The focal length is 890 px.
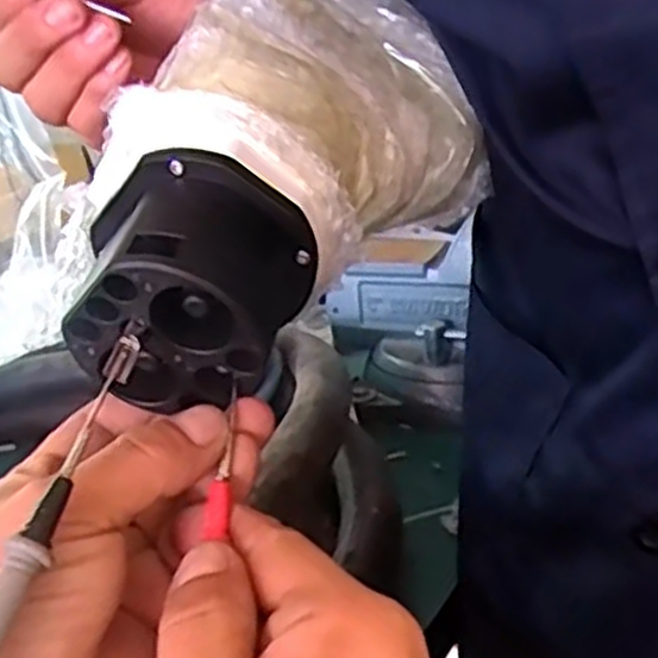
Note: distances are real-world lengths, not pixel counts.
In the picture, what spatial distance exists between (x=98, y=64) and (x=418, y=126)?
0.452 feet

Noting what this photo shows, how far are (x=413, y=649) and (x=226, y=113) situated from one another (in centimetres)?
17.2

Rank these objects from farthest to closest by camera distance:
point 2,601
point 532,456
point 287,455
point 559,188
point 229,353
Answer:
1. point 287,455
2. point 532,456
3. point 559,188
4. point 229,353
5. point 2,601

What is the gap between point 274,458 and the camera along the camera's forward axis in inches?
19.97

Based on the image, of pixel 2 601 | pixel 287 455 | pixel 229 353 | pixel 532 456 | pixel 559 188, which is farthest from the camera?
pixel 287 455

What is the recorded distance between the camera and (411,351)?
78.5 cm

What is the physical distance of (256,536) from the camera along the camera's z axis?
23.9 centimetres

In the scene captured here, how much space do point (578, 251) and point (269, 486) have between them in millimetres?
212

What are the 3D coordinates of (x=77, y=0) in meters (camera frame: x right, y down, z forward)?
(-0.103, -0.134, 0.360)

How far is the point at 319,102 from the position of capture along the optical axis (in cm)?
32.3

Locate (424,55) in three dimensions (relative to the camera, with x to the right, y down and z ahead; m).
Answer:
(0.045, -0.129, 0.417)

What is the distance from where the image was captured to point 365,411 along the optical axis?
30.47 inches

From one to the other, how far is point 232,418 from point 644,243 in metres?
0.16

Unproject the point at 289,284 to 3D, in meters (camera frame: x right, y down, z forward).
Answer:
(-0.013, -0.015, 0.295)

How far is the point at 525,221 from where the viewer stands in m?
0.41

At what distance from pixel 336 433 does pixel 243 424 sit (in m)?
0.30

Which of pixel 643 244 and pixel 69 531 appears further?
pixel 643 244

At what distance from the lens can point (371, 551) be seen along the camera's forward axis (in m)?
0.54

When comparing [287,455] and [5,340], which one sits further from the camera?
[5,340]

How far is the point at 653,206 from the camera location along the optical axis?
0.30m

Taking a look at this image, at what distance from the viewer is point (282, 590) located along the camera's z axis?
22.1cm

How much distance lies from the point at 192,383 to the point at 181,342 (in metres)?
0.02
